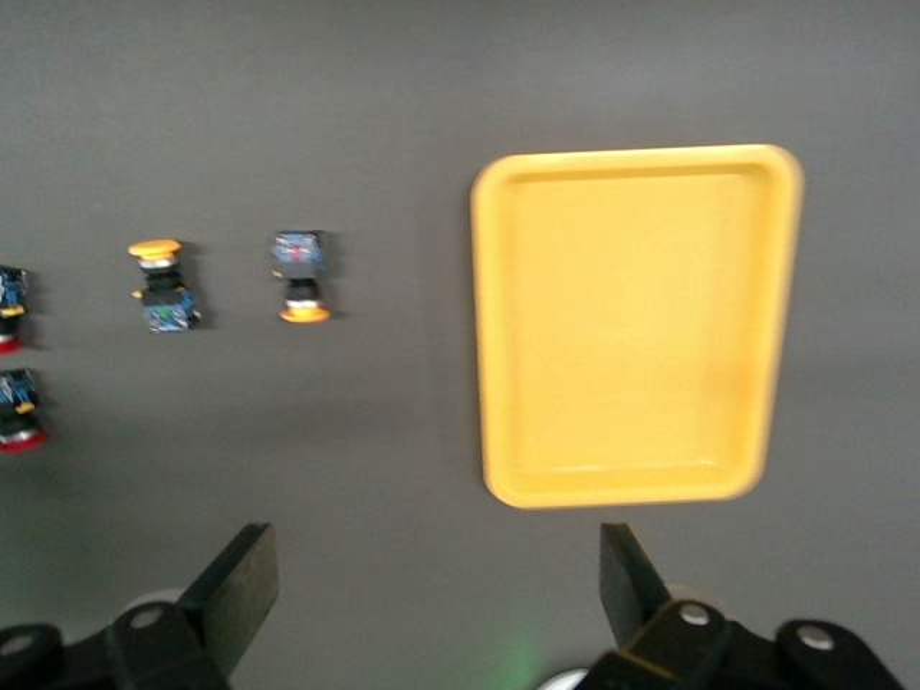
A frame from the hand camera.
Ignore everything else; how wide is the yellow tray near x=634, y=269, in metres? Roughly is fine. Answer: Approximately 0.27 metres.
